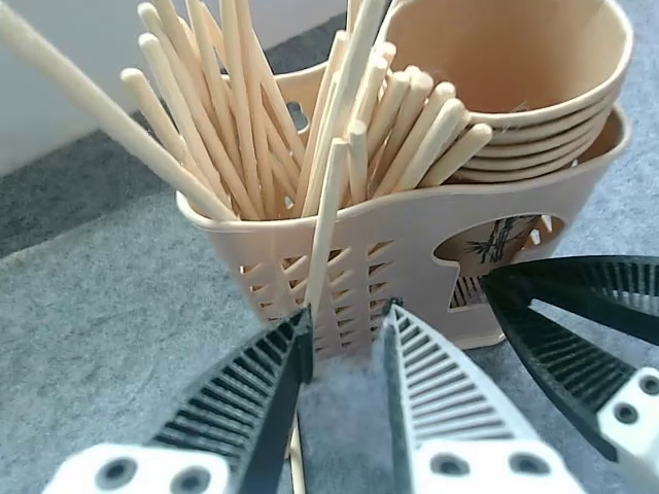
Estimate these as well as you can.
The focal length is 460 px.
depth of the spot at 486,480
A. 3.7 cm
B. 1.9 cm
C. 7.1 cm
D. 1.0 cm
C. 7.1 cm
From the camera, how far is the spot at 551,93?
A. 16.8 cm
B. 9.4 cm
A. 16.8 cm
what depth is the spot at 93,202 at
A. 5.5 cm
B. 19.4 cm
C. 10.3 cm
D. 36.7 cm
D. 36.7 cm
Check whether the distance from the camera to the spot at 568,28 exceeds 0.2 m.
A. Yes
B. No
B. No
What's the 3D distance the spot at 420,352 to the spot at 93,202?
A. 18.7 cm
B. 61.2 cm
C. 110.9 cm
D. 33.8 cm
D. 33.8 cm
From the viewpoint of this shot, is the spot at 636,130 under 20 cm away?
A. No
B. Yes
A. No
